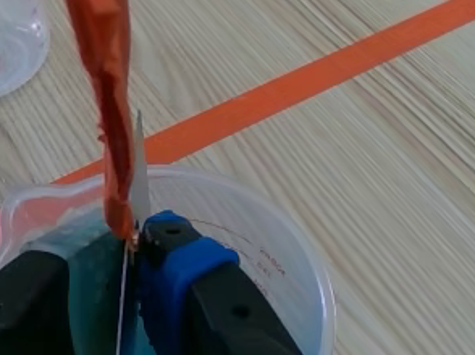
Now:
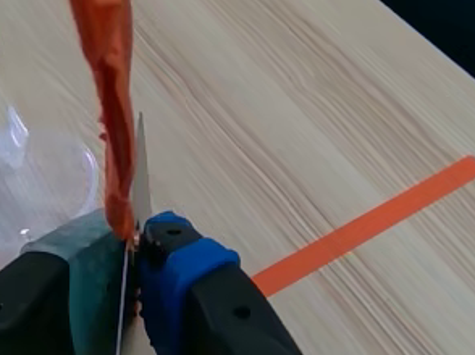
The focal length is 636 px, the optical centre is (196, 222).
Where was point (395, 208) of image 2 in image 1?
[459, 10]
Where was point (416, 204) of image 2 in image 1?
out of view
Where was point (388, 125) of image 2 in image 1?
out of view
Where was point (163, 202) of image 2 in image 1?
[138, 5]
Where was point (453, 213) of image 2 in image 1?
out of view
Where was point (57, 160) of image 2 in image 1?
out of view
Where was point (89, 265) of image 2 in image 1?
on the gripper
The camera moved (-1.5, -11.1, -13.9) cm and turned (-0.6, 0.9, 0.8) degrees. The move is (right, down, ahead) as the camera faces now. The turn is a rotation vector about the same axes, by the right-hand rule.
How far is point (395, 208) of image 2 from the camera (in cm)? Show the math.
Same point in image 1: (459, 10)
Lens distortion: small
Without the rotation = (459, 10) rotated by (0.6, -0.9, -0.8) degrees = (445, 0)
Disparity in y = 0 - 208 = -208 px
Pixels from centre = 0 - 222 = -222 px
Depth = (focal length × move down - pixels from centre × move ahead) / disparity = (636 × (-11.1) - (-222) × (-13.9)) / (-208) = (-7059.6 - 3085.8) / (-208) = -10145.4 / (-208) = 48.8 cm
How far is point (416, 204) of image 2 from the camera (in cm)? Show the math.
Same point in image 1: out of view, so can't triangulate
Depth ≈ 48.4 cm
